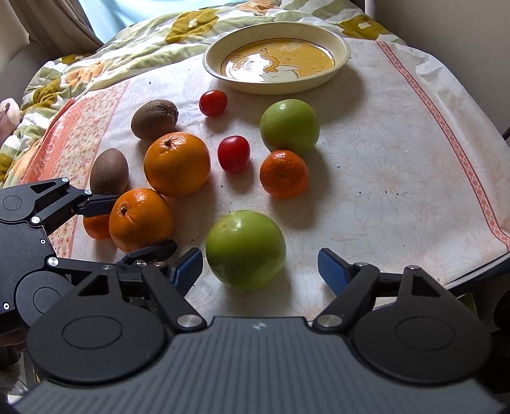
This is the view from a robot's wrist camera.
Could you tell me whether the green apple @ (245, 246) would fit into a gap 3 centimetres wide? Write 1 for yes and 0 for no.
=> 0
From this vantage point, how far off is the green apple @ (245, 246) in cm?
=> 12.7 centimetres
